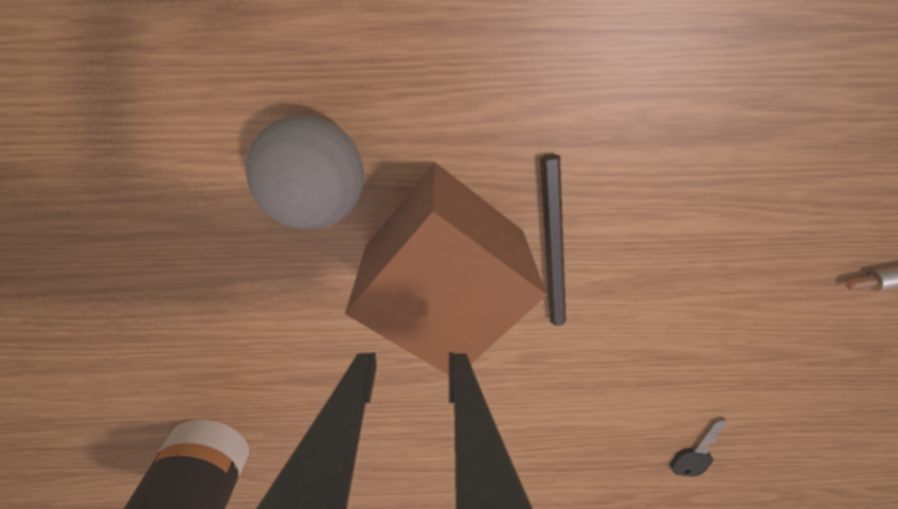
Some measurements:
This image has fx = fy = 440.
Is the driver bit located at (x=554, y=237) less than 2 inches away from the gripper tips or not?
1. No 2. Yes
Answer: 1
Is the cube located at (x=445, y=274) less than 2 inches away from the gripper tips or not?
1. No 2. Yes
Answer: 2
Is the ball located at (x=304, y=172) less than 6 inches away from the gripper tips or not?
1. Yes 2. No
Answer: 1
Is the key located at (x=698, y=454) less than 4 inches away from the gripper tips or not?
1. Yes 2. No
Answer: 2
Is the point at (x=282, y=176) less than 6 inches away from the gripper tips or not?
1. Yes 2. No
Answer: 1
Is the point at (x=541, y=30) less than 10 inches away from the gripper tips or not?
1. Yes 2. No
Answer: 1
